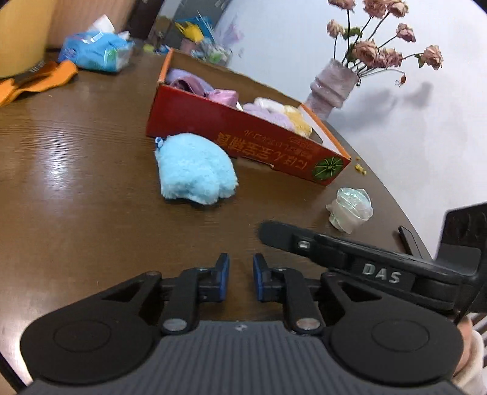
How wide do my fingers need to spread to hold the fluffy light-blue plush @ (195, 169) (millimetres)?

71 millimetres

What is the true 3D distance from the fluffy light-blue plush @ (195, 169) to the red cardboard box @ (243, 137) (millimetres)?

108 millimetres

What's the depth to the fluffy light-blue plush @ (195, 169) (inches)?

7.6 inches

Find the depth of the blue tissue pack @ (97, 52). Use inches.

10.7 inches

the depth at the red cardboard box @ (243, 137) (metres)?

0.277 metres

